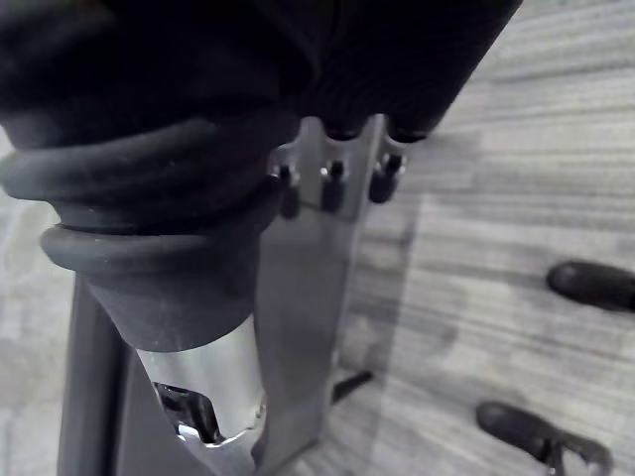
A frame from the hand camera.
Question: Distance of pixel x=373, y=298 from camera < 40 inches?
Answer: yes

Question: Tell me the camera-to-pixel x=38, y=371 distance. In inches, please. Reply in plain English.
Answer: Its depth is about 8.6 inches.

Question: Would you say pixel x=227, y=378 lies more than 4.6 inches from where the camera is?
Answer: no

